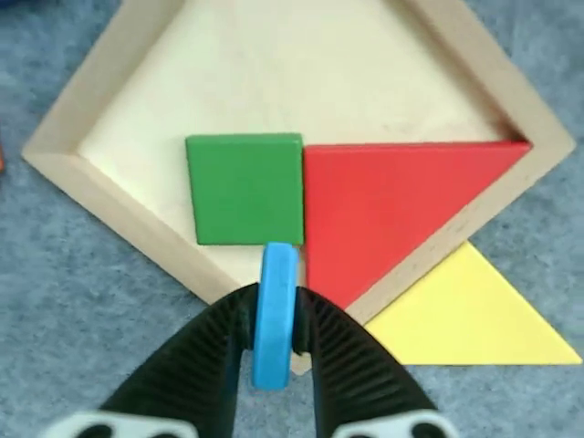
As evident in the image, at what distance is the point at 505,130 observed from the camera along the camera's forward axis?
0.420 feet

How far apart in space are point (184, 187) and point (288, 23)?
61 millimetres

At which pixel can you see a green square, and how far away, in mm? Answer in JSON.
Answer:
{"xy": [245, 189], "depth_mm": 127}

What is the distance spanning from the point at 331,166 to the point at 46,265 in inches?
4.29

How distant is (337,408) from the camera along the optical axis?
3.13 inches

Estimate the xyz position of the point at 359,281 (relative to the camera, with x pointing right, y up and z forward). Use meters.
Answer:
(0.019, -0.021, 0.139)

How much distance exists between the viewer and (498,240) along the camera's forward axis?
0.469 feet

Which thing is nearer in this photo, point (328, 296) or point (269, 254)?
point (269, 254)

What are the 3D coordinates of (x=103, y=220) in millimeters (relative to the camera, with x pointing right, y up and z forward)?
(-66, 0, 136)

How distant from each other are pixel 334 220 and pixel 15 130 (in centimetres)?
10.7

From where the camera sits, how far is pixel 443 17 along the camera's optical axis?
11.3 centimetres

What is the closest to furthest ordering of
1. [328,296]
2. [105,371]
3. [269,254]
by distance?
[269,254] → [328,296] → [105,371]

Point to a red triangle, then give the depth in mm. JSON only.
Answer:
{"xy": [382, 210], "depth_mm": 130}

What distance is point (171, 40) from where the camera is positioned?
122mm

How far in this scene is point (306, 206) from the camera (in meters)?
0.130

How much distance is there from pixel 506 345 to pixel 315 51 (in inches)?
4.71

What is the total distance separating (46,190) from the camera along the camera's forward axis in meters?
0.140

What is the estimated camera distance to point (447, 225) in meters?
0.132

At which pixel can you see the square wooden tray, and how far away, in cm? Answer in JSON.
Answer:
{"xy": [91, 173], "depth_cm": 13.3}

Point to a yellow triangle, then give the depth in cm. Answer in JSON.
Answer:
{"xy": [466, 315], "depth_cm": 14.3}
